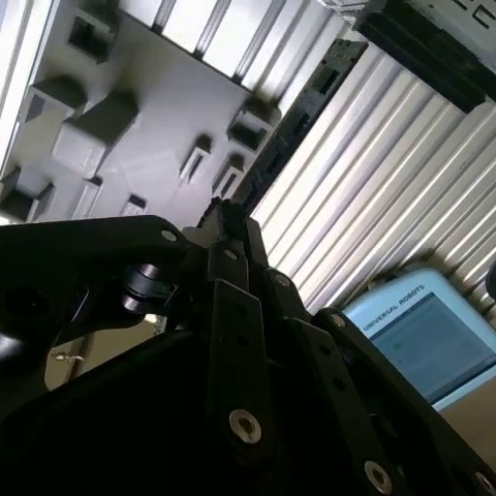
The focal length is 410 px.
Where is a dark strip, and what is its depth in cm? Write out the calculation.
Location: (298, 115)
Endpoints: (242, 206), (351, 42)
Size in pixels = √((351 − 242)² + (206 − 42)²) = 197 px
Actual size ≈ 7.3 cm
Distance = focal length × actual size ÷ size in pixels = 410 × 7.3 ÷ 197 = 15.2 cm
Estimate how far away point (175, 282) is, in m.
0.108
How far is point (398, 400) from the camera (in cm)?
9.2
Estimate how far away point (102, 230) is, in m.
0.097
